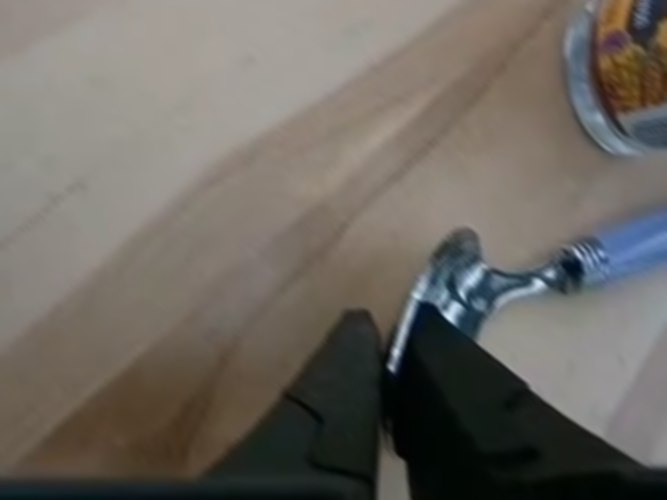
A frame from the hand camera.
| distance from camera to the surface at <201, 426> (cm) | 10.2 |
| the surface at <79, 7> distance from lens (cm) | 9.4 |
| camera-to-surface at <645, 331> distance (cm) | 17.0 |
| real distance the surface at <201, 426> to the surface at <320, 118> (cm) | 5.6 |
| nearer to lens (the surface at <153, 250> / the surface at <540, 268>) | surface at <153, 250> |
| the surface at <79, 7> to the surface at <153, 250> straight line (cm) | 3.7 |
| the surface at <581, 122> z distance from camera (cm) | 16.1 |
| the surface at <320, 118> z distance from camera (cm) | 11.8 |
